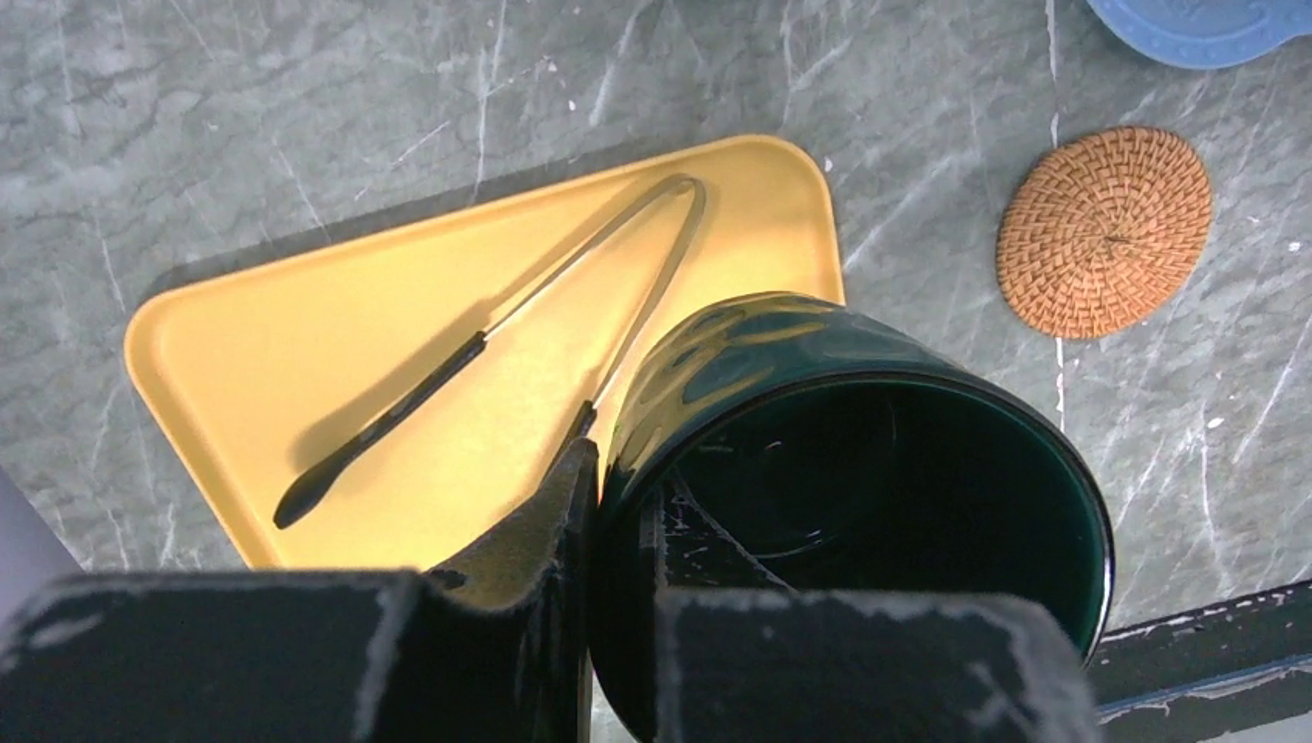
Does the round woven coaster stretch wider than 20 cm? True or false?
False.
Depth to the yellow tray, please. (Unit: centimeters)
29.6
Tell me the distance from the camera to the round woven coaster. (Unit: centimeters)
29.9
